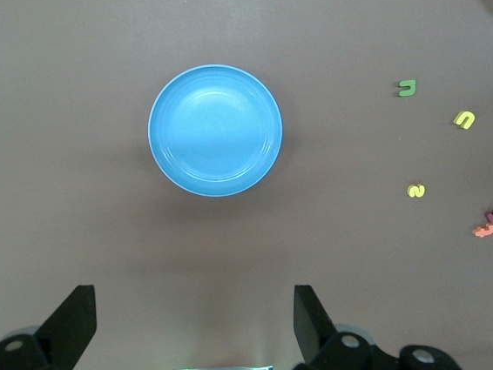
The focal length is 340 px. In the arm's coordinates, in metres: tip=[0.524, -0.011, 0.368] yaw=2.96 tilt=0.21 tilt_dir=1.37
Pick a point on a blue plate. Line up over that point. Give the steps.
Blue plate: pixel (215, 121)
Spot straight below the gripper: (210, 135)
Offset right in the image ≈ 0.007 m
Offset up in the image ≈ 0.022 m
Image right, in the arm's axes = (cos(yaw), sin(yaw)) = (cos(2.96), sin(2.96)) = (-0.984, 0.181)
Image up, in the arm's axes = (-sin(yaw), cos(yaw)) = (-0.181, -0.984)
Move = offset right · image right + offset up · image up = 0.007 · (-0.984, 0.181) + 0.022 · (-0.181, -0.984) = (-0.011, -0.020) m
Target = tip + move = (0.524, -0.011) + (-0.011, -0.020) = (0.513, -0.031) m
Length of the move = √((-0.011)² + (-0.020)²) = 0.023 m
Already lined up (within 0.02 m)? 0.023 ≥ 0.02, so no
